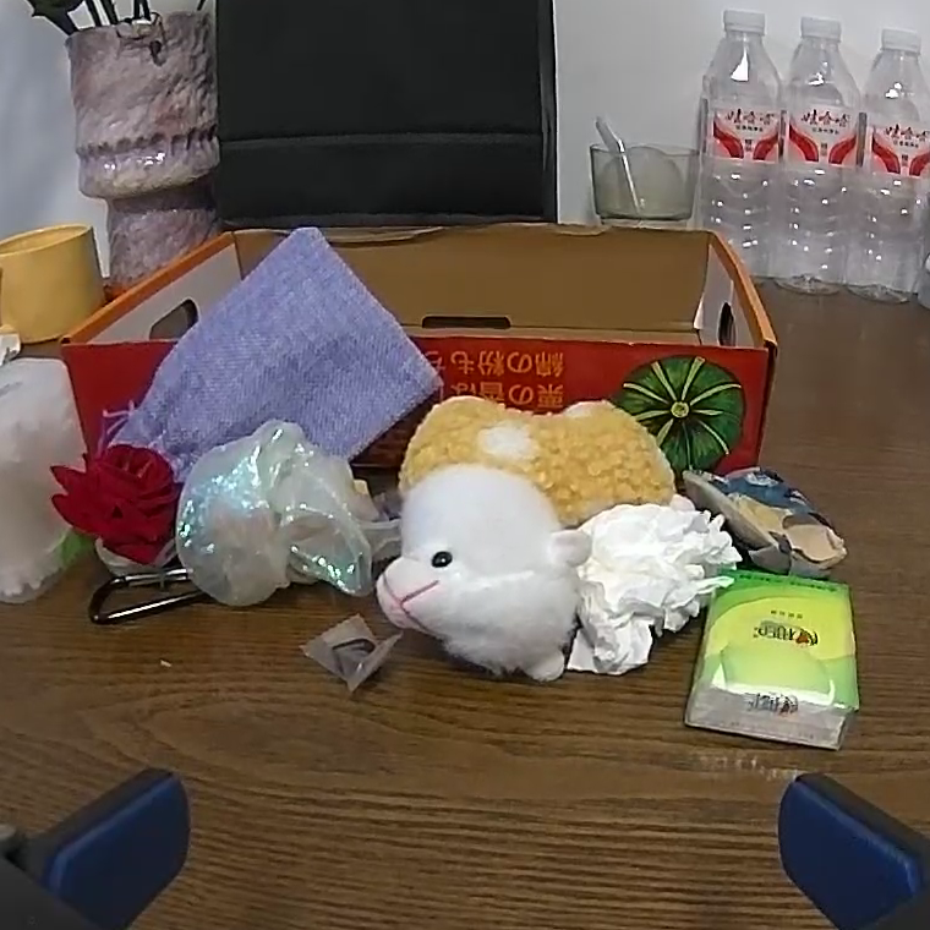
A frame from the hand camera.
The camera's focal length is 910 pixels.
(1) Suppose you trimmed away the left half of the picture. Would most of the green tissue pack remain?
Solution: yes
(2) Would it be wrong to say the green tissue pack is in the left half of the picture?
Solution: yes
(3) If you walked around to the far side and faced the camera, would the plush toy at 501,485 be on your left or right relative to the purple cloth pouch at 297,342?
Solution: left
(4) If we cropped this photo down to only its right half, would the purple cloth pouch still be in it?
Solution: no
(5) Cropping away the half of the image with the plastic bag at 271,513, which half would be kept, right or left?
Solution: right
